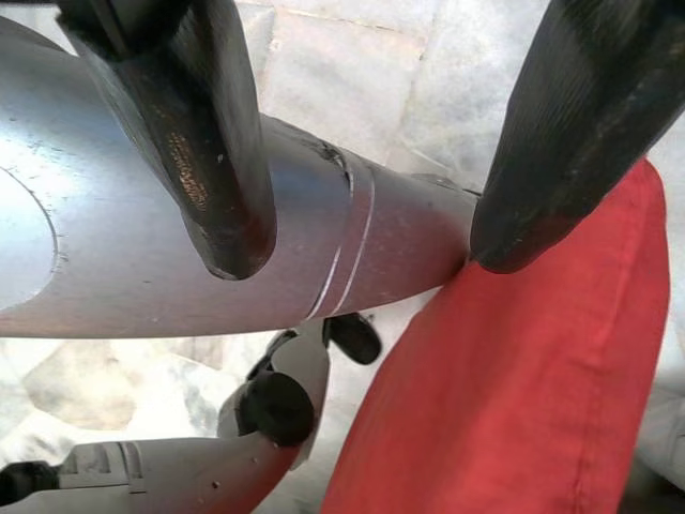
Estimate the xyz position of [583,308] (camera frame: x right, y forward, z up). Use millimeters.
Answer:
(100, 175, -20)

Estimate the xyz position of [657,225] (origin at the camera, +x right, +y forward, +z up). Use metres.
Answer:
(0.142, 0.190, 0.017)

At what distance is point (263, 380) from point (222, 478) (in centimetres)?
10.0

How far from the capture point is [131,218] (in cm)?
11.3

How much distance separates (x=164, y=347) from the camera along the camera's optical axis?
855mm

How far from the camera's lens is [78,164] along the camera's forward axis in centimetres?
10.3

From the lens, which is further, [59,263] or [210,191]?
[59,263]

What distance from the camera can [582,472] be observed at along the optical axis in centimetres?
15.1

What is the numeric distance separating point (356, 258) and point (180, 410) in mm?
835

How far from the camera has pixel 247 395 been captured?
1.381ft

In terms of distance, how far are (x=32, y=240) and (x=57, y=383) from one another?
1.09 metres

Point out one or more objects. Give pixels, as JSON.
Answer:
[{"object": "pillow", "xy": [535, 397]}]

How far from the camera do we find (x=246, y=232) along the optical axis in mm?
81

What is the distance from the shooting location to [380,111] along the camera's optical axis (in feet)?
2.16

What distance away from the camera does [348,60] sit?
664 mm

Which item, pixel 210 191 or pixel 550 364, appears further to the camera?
pixel 550 364

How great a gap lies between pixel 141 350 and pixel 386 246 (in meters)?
0.84

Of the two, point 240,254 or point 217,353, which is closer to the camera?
point 240,254
